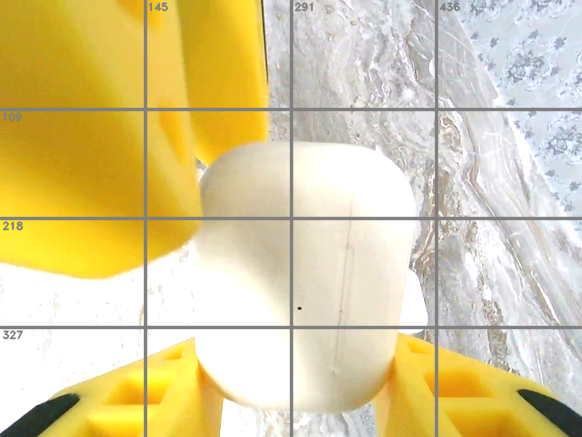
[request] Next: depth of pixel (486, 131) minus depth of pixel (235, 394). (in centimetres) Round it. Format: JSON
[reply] {"answer_cm": 39}
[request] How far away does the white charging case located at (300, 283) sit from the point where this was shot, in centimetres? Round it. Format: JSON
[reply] {"answer_cm": 7}
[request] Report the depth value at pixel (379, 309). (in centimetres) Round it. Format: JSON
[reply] {"answer_cm": 8}
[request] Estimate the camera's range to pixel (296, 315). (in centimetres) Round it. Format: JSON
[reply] {"answer_cm": 7}
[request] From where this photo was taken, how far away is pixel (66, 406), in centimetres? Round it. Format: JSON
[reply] {"answer_cm": 6}
